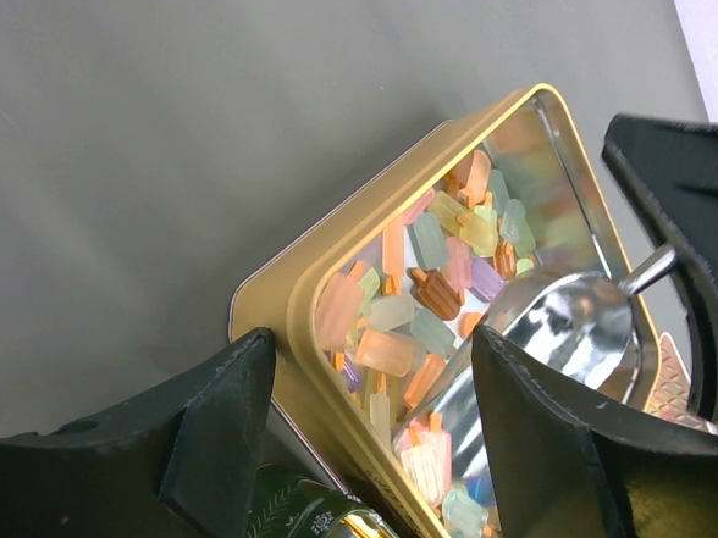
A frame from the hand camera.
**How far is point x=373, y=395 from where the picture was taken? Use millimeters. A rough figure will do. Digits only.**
202

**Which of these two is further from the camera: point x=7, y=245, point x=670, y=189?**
point x=670, y=189

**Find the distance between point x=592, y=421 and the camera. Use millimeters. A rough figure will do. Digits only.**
75

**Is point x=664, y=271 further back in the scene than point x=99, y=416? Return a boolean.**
True

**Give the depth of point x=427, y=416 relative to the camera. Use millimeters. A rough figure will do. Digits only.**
213

